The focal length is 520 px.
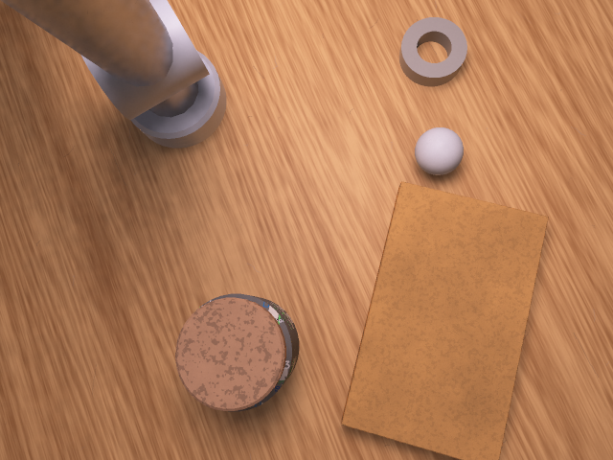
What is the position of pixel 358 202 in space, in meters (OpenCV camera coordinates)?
(0.049, -0.025, 0.483)

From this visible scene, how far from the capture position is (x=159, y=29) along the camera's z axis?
33.6cm

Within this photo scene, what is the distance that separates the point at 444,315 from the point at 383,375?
7.2 centimetres

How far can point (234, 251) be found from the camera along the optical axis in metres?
0.483

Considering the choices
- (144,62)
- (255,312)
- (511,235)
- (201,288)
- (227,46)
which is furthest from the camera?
(227,46)

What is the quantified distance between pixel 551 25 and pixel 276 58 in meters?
0.266

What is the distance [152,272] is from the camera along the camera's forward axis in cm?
48.5

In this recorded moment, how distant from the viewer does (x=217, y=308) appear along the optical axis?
38.1cm

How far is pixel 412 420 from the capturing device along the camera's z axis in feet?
1.401

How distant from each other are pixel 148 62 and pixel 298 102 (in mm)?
186

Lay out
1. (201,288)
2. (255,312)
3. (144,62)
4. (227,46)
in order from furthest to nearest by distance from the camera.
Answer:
(227,46), (201,288), (255,312), (144,62)

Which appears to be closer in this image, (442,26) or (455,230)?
(455,230)

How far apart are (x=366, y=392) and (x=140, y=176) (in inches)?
11.38

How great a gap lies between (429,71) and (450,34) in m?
0.042

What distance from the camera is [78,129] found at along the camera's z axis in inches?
20.21

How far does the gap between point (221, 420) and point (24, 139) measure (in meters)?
0.334

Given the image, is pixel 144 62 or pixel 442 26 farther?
pixel 442 26

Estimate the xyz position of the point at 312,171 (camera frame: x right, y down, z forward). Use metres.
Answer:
(0.006, -0.056, 0.491)

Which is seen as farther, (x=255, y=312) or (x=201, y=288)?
(x=201, y=288)

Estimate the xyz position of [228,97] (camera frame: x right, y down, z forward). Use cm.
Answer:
(-7.6, -13.0, 50.8)

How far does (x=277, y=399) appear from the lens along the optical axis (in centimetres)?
46.0

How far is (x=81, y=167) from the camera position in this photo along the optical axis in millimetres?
507

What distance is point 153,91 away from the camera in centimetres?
40.4
